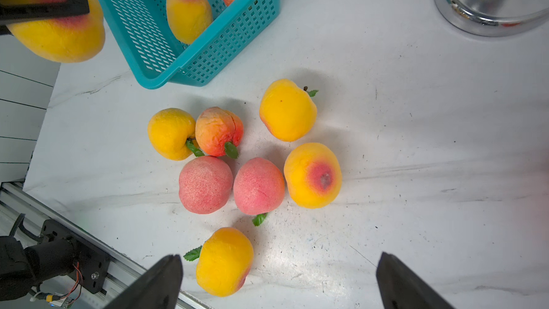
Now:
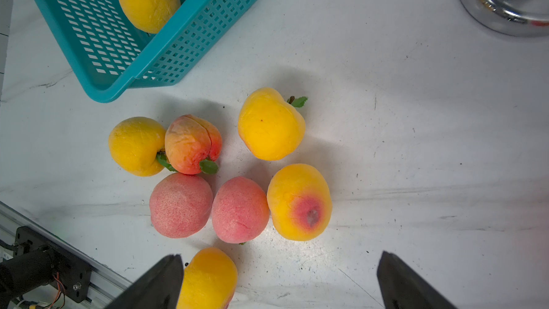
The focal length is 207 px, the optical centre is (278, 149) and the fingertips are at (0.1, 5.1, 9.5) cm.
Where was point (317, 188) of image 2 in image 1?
[328, 158]
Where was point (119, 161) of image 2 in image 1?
[155, 142]
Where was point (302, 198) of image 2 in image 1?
[316, 163]
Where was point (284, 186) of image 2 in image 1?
[300, 155]
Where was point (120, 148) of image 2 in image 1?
[158, 130]
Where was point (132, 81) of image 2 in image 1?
[176, 73]
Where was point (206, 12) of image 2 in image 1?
[238, 21]
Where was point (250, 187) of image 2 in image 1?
[269, 164]
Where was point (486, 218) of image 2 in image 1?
[483, 190]
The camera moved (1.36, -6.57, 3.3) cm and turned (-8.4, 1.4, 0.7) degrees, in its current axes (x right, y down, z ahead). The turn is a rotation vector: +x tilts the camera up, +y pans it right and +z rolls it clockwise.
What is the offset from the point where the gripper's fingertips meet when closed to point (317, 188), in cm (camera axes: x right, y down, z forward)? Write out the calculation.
Same point in image 1: (328, 158)
Lens distortion: small
With the camera's turn undone = (328, 158) rotated by (8.4, -1.4, -0.7) degrees = (323, 127)
Shift in y = 127 − 188 = -61 px
Pixels from centre = 127 − 149 = -22 px
Depth = (focal length × move down − pixels from centre × move ahead) / shift = (207 × (-6.57) − (-22) × 3.3) / (-61) = (-1359.99 − (-72.6)) / (-61) = -1287.39 / (-61) = 21.1 cm
Right of the camera ≈ 3.9 cm
Down from the camera ≈ 3.8 cm
From the fingertips = (right, down, depth) − fingertips = (3.9, 3.8, 21.1) − (0.1, 5.1, 9.5) = (3.8, -1.3, 11.6) cm
Between the fingers? no
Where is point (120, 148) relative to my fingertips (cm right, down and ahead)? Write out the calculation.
Same point in image 1: (158, 130)
Lens distortion: small
With the camera's turn undone = (158, 130) rotated by (8.4, -1.4, -0.7) degrees = (148, 100)
Shift in y = 100 − 148 = -48 px
Pixels from centre = 100 − 149 = -49 px
Depth = (focal length × move down − pixels from centre × move ahead) / shift = (207 × (-6.57) − (-49) × 3.3) / (-48) = (-1359.99 − (-161.7)) / (-48) = -1198.29 / (-48) = 25.0 cm
Right of the camera = (x − centre x) × depth / focal length = (120 − 278) × 25.0 / 207 = -19.1 cm
Down from the camera = (y − centre y) × depth / focal length = (148 − 149) × 25.0 / 207 = -0.1 cm
From the fingertips = (right, down, depth) − fingertips = (-19.1, -0.1, 25.0) − (0.1, 5.1, 9.5) = (-19.2, -5.2, 15.5) cm
Between the fingers? no
